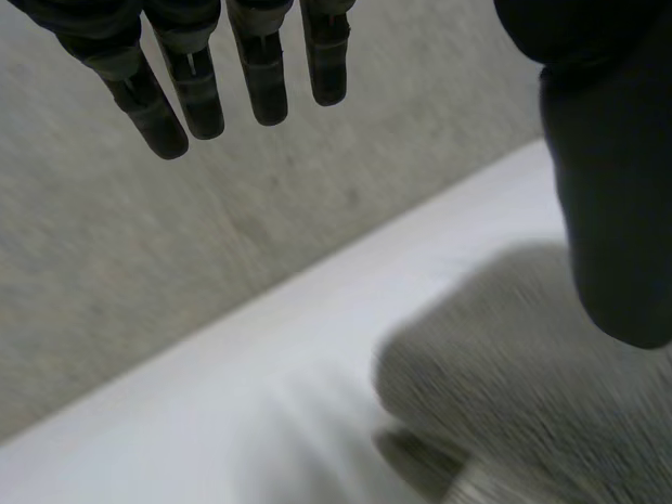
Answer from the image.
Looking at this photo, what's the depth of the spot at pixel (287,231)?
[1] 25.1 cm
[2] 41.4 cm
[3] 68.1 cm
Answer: [3] 68.1 cm
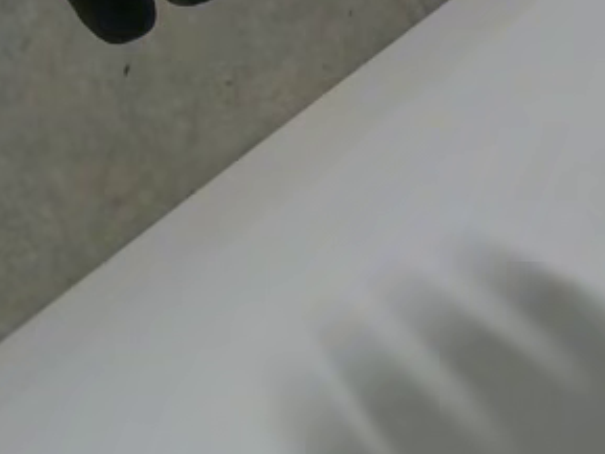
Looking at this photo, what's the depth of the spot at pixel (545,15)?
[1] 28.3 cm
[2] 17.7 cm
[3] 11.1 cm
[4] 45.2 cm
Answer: [4] 45.2 cm
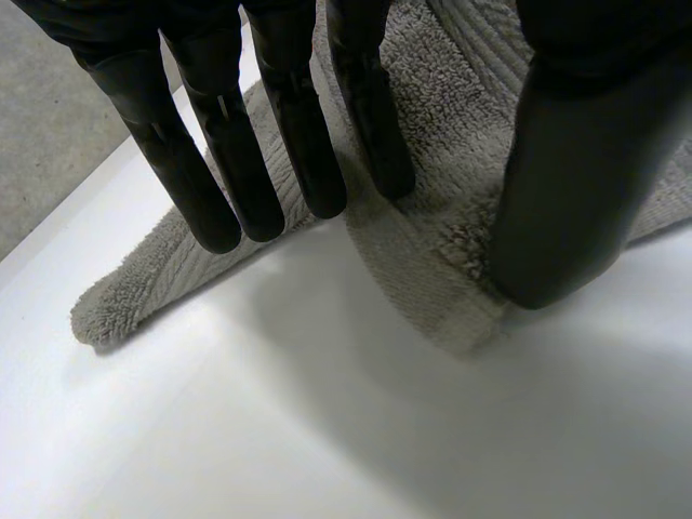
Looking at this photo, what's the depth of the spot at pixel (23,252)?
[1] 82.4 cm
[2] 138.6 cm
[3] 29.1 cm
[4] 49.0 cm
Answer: [4] 49.0 cm
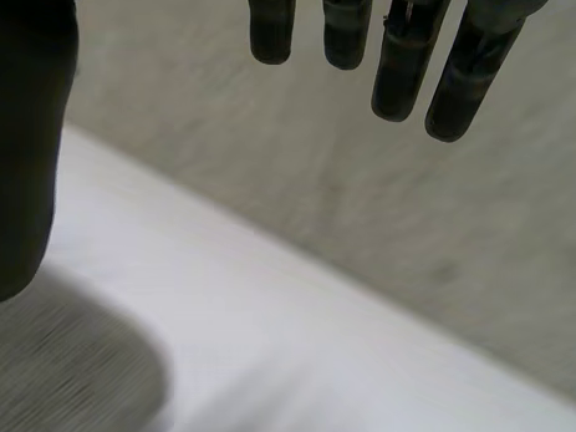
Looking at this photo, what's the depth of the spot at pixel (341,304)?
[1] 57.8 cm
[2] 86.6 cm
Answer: [1] 57.8 cm
